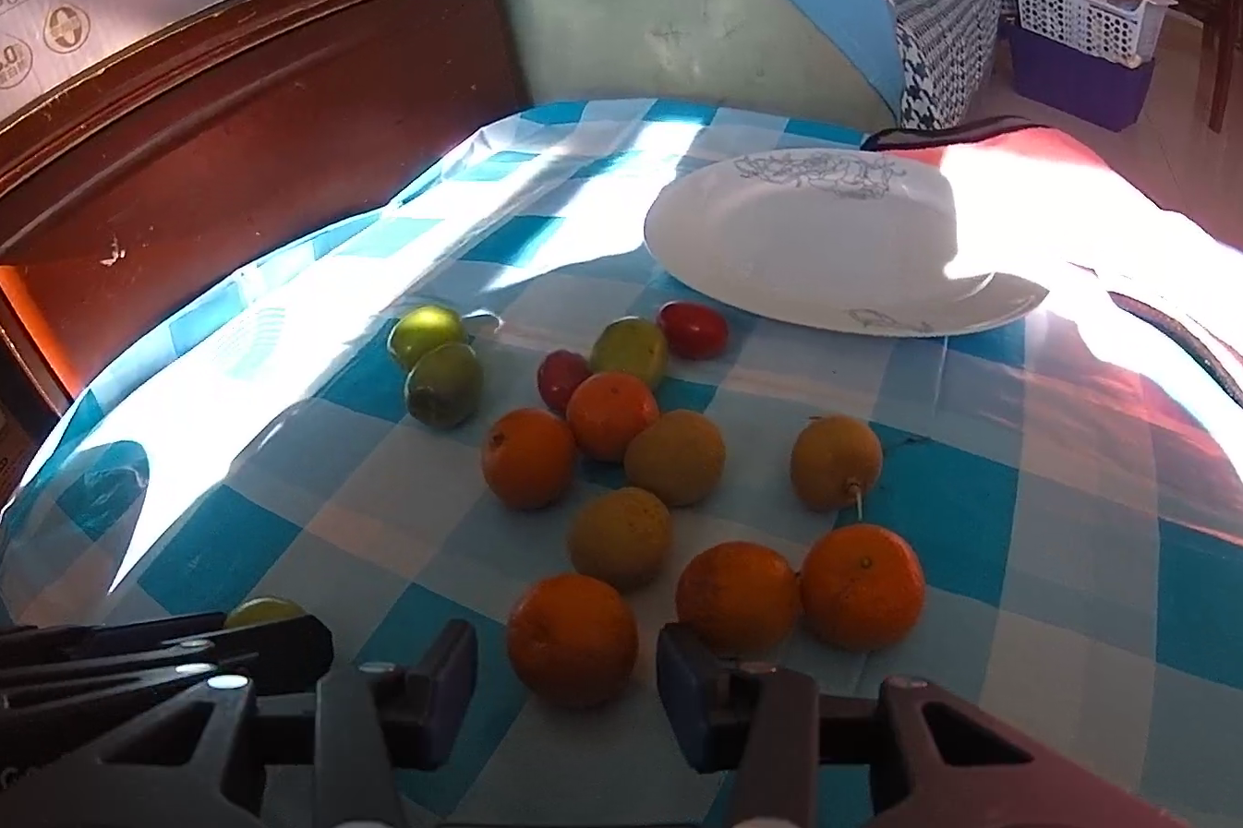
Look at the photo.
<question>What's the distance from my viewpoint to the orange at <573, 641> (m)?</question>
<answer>It's 0.161 meters away.</answer>
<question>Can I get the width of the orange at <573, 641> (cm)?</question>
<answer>The orange at <573, 641>: about 3.3 centimeters.</answer>
